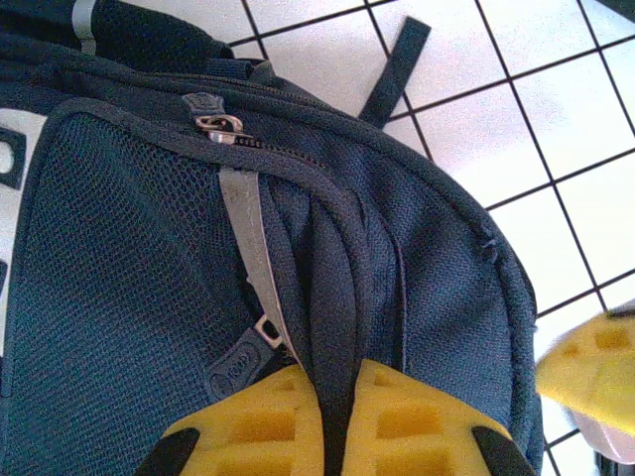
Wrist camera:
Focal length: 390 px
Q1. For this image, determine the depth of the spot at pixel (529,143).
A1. Close to 34.5 cm.

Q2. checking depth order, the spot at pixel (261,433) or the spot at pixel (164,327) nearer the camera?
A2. The nearer one is the spot at pixel (261,433).

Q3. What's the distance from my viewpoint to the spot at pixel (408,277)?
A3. About 9.7 cm.

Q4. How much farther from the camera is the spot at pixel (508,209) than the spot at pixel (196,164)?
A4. It's 23.7 cm farther away.

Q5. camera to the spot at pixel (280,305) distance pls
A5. About 8.5 cm from the camera.

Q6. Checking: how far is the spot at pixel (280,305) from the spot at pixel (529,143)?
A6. Looks like 34.1 cm.

